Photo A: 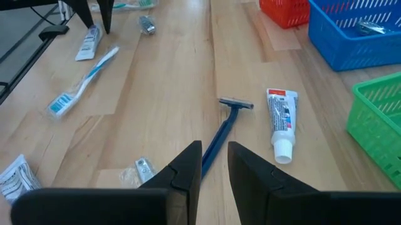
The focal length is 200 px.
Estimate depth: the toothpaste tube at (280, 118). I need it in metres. 0.215 m
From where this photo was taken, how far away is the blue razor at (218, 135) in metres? 0.228 m
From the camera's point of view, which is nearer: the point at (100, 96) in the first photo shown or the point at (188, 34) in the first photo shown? the point at (100, 96) in the first photo shown
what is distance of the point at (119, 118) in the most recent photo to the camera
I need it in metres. 0.265 m
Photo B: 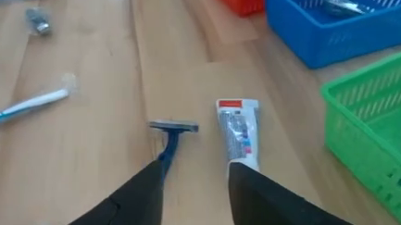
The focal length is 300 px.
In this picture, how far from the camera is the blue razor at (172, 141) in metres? 0.248 m
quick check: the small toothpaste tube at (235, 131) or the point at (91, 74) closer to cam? the small toothpaste tube at (235, 131)
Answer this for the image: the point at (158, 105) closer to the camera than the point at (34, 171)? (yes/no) no
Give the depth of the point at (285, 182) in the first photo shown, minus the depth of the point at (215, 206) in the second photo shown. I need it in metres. -0.150 m
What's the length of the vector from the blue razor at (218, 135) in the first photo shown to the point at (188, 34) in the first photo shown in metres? 0.228 m
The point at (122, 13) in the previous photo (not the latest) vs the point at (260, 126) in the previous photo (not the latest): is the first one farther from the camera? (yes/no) yes
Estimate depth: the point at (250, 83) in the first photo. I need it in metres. 0.277 m
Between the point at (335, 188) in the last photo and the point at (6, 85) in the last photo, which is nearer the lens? the point at (335, 188) in the last photo
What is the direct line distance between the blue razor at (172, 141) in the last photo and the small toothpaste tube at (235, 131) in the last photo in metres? 0.052 m
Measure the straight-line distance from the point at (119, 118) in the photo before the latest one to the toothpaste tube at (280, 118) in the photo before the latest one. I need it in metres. 0.196 m
